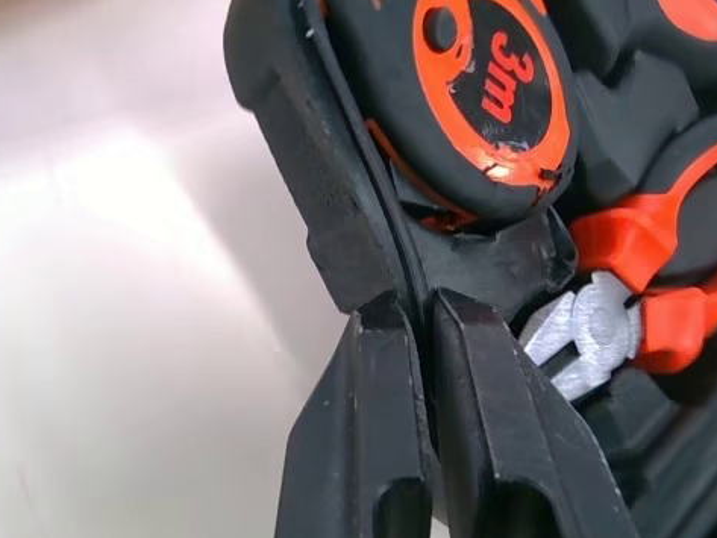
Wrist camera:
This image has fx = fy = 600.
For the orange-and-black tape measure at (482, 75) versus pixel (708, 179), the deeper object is pixel (708, 179).
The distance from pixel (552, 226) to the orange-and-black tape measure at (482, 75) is 32 millimeters.
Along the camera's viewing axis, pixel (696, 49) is 128 millimeters out.
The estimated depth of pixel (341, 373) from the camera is 71 millimeters.
